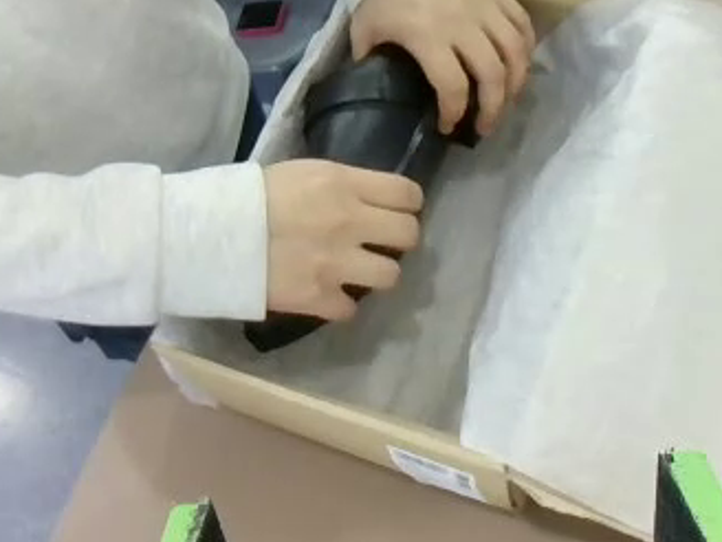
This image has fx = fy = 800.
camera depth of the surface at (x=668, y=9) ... 47.2cm
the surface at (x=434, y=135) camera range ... 50.0cm
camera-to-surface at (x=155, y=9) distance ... 56.7cm
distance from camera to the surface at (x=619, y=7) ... 48.6cm
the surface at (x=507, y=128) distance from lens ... 60.1cm
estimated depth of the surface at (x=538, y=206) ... 43.9cm
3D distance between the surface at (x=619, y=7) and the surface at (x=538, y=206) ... 16.0cm
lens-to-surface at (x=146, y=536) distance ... 52.1cm
